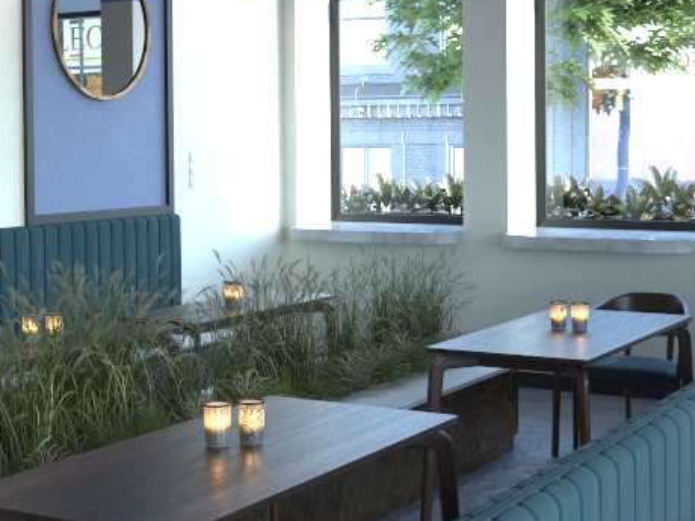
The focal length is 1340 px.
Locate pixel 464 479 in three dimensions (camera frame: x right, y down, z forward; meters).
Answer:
(0.55, 1.03, 6.40)

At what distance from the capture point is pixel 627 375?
6.63m

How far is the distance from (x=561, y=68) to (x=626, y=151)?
0.72 metres

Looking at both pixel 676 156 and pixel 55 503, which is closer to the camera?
pixel 55 503

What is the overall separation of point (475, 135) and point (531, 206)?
66 cm

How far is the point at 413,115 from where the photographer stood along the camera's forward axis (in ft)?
31.2

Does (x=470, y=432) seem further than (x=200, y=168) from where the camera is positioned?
No

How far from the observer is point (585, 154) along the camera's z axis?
889 centimetres

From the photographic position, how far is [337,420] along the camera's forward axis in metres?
4.12

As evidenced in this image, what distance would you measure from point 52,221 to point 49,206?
9 cm

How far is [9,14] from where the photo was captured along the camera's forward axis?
7105 mm

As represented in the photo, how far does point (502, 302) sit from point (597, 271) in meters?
0.69

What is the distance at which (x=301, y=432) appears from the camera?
3958 mm

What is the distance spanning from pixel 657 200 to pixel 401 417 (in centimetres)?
495

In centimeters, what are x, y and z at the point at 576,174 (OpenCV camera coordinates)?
(153, -58, 893)

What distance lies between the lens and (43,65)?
735cm

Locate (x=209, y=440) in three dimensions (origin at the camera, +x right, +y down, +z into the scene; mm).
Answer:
(-385, 499, 3780)

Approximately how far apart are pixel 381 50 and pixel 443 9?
0.56 meters

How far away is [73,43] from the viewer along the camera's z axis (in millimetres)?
7528

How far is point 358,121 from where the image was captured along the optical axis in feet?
31.9

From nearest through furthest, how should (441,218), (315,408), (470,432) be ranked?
(315,408)
(470,432)
(441,218)

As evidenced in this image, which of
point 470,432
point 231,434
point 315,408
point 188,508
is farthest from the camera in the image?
point 470,432
